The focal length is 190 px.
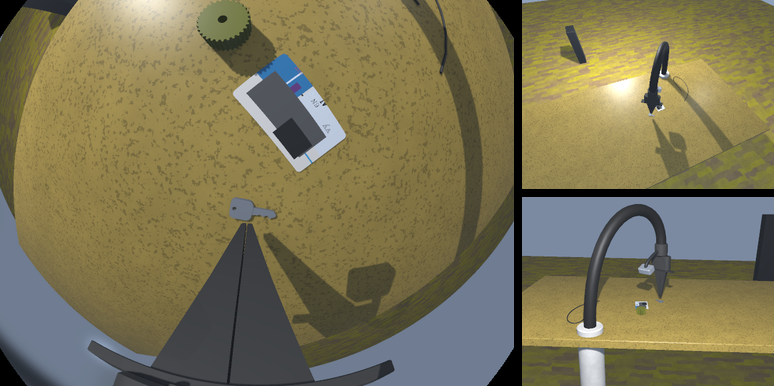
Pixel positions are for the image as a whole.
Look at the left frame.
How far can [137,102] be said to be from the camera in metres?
0.130

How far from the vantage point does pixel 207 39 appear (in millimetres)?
93

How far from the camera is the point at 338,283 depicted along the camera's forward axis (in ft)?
0.721

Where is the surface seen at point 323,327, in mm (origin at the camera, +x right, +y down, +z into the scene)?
(130, 261, 281)

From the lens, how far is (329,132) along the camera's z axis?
141 mm

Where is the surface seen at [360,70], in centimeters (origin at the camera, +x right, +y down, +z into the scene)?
(8.7, -10.3, 11.7)

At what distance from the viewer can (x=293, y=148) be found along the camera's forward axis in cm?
14.7

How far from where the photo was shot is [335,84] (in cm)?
12.5

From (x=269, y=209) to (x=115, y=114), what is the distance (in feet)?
0.582

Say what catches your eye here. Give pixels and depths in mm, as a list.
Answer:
- gear [227,29]: 90 mm
- card [291,112]: 135 mm
- key [247,210]: 169 mm

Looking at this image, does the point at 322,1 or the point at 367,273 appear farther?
the point at 367,273

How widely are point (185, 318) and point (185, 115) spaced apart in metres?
0.142

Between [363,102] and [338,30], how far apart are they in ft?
0.226

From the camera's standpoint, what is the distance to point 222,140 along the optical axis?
146mm

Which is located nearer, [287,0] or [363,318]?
[287,0]

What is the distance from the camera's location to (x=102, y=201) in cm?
17.3

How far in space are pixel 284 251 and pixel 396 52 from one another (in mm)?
237

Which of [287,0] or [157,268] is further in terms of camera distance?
[157,268]
